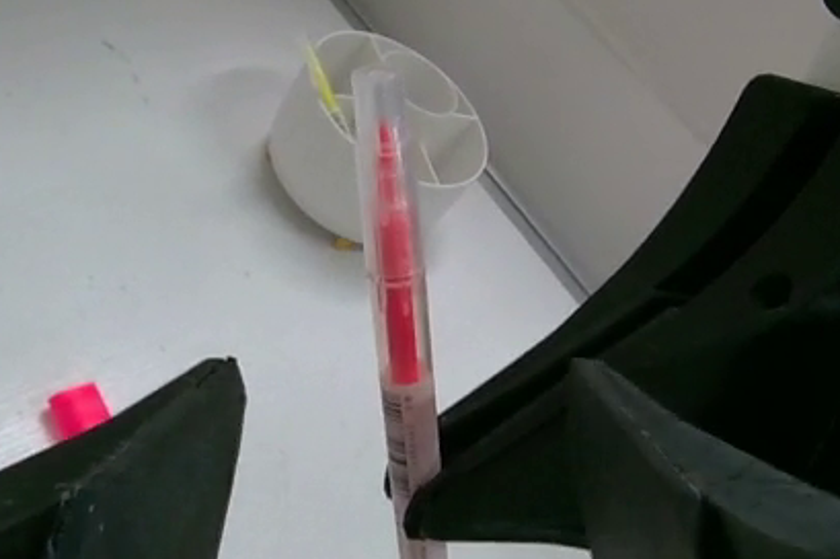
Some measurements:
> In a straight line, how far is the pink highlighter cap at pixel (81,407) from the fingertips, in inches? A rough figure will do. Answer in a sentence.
Measured at the fingertips, my distance to the pink highlighter cap at pixel (81,407) is 13 in.
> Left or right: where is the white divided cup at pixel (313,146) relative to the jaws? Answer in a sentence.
Relative to my fingers, the white divided cup at pixel (313,146) is on my left.
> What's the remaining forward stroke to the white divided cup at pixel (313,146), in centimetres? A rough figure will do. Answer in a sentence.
Counting only the direction the gripper points, the white divided cup at pixel (313,146) is ahead of the jaw tips by 33 cm.
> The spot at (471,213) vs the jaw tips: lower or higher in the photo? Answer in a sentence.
In the photo, the spot at (471,213) appears higher than the jaw tips.
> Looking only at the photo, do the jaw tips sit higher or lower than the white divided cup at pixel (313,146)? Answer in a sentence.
The jaw tips are lower in the photo.
